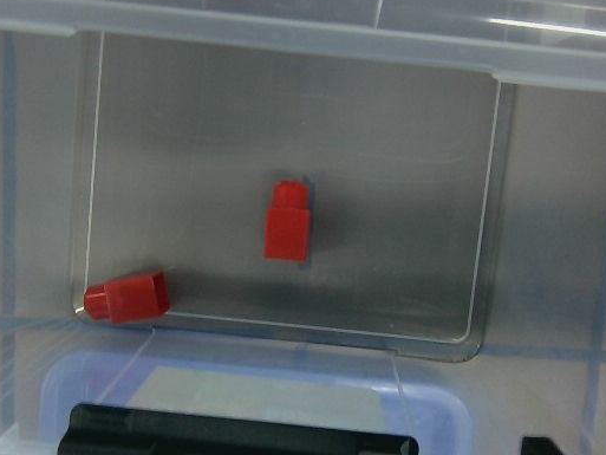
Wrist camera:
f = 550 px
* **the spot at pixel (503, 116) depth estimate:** 422 millimetres
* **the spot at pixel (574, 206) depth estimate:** 424 millimetres
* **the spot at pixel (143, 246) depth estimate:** 435 millimetres
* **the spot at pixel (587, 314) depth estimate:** 429 millimetres
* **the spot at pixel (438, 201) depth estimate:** 427 millimetres
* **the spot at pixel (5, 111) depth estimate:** 432 millimetres
